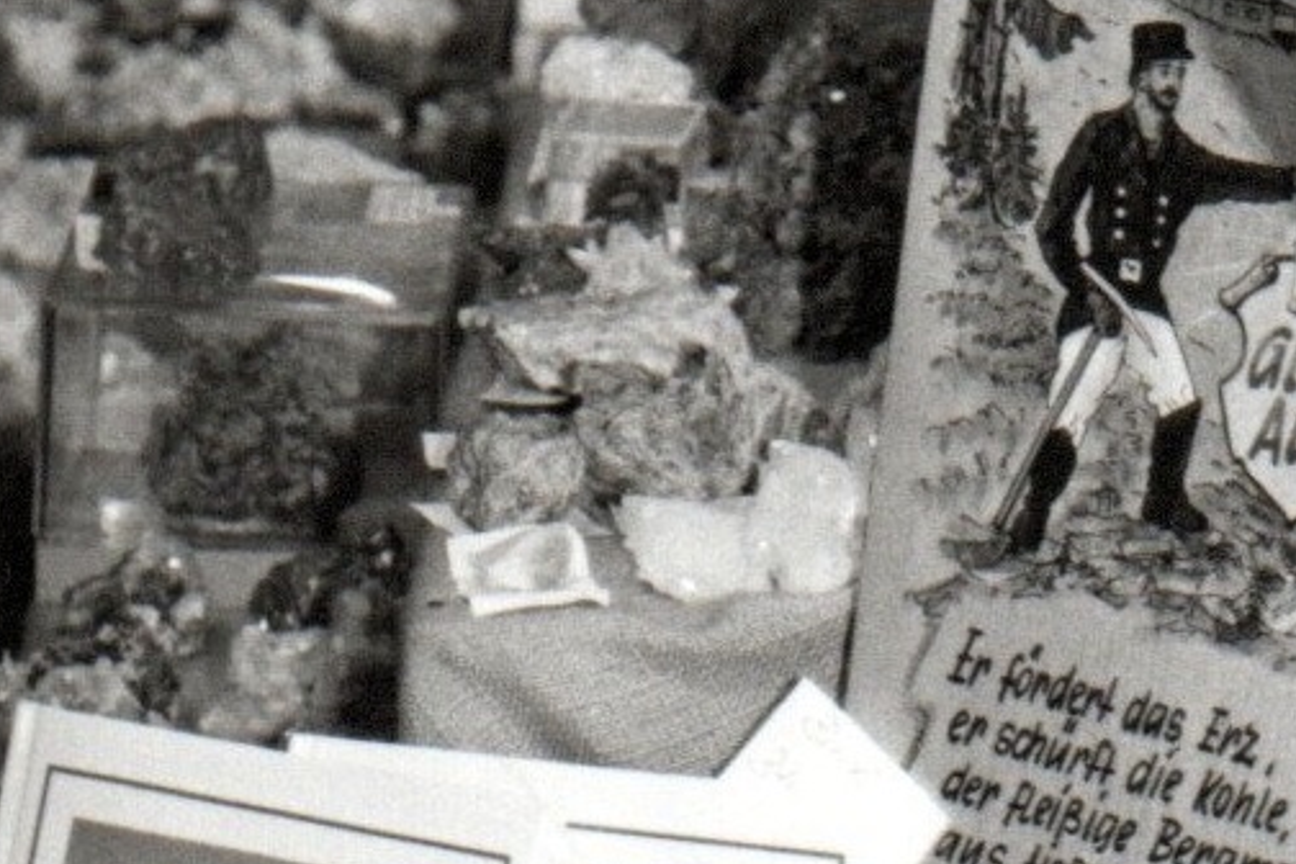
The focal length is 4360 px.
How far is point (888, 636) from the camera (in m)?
1.041
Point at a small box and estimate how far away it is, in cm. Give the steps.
Position in the image: (250, 371)
Opposite edges: (39, 489), (464, 253)
Apparent span = √((464 − 39)² + (489 − 253)²) = 486 px
True span ≈ 13.3 cm
Depth = focal length × true span ÷ apparent span = 4360 × 13.3 ÷ 486 = 119.3 cm
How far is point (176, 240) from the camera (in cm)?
120.9
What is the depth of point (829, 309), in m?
1.137
